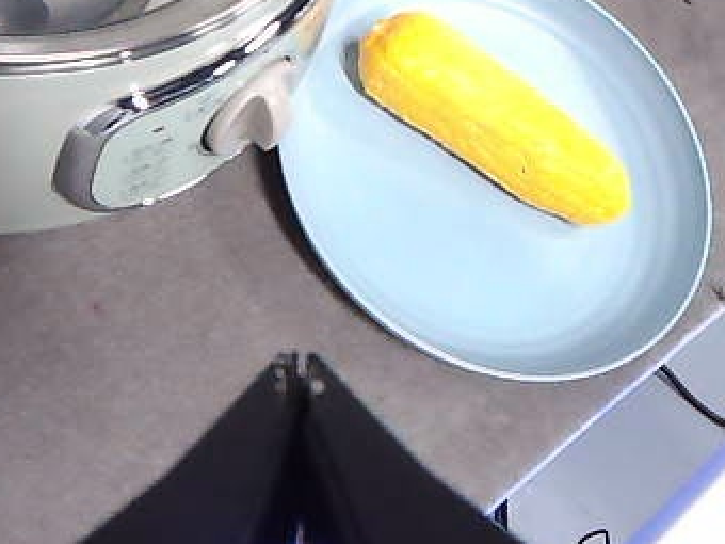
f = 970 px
* **the yellow corn @ (x=493, y=114) - width:** 4.4 cm.
* **the yellow corn @ (x=493, y=114) longest visible dimension:** 13.5 cm.
* **camera depth of the light-blue plate @ (x=453, y=286):** 40.3 cm.
